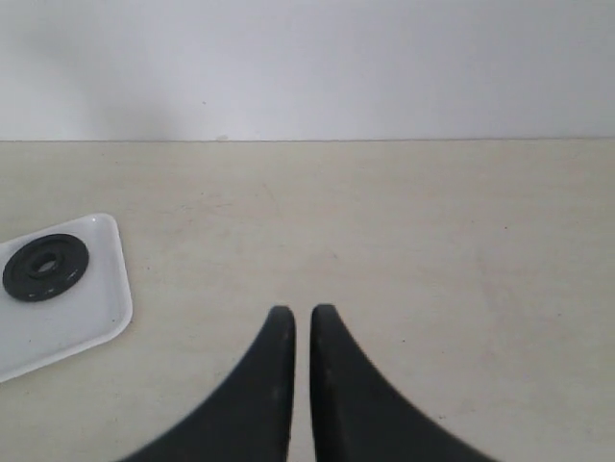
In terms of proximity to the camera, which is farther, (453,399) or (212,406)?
(453,399)

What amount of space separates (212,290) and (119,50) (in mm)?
344

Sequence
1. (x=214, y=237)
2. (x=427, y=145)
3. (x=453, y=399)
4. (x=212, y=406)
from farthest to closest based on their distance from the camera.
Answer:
(x=427, y=145)
(x=214, y=237)
(x=453, y=399)
(x=212, y=406)

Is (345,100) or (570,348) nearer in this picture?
(570,348)

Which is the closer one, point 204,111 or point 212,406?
point 212,406

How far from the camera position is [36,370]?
0.47 meters

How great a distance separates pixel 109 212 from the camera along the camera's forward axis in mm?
620

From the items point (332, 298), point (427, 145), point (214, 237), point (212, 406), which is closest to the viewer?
point (212, 406)

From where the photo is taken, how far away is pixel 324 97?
636mm

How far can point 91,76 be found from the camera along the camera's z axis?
65.6 cm

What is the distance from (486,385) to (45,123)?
0.69m

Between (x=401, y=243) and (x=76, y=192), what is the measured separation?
445 mm

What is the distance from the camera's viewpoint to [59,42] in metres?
0.62

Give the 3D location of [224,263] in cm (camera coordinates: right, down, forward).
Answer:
(-9.4, 5.8, 54.3)

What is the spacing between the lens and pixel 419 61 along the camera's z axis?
58.2cm

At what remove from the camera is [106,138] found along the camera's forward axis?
733 mm

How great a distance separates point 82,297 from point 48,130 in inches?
13.37

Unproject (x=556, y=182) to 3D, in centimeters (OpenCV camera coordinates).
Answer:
(30.7, -3.6, 58.6)

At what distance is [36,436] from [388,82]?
1.751 feet

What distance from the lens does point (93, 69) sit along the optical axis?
0.65m

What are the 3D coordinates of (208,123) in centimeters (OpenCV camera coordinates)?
(-14.3, -12.9, 69.2)

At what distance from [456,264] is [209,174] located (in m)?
0.35

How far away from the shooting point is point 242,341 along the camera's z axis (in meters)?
0.47
